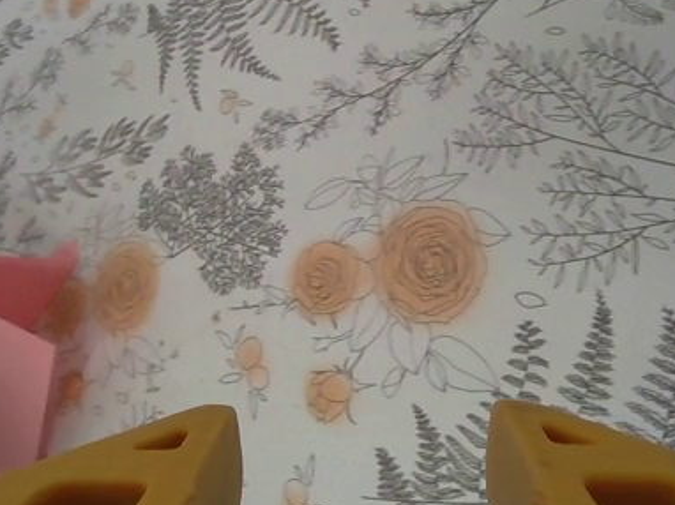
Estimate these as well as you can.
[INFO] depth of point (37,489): 73 mm
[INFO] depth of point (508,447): 86 mm
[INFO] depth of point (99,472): 76 mm
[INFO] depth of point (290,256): 260 mm
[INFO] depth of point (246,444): 260 mm
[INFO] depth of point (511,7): 220 mm
